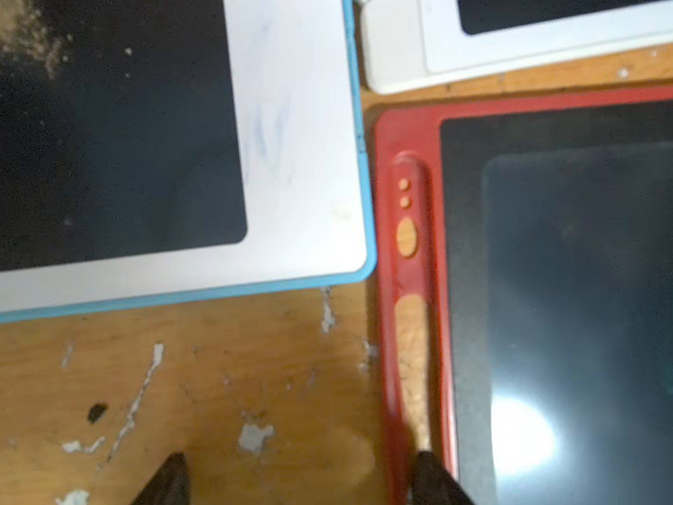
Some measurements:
The distance between the lens and the blue-edged tablet located at x=294, y=81 is 87 mm.
In the real scene, the blue-edged tablet located at x=294, y=81 and the white-framed tablet located at x=622, y=10 are separated by 73 mm, point to point.
The z-distance from the camera to pixel x=124, y=45 is 83 mm.
The range from the camera to the white-framed tablet located at x=622, y=10 is 92 mm.
Pixel x=581, y=179 sits 96 mm from the camera.
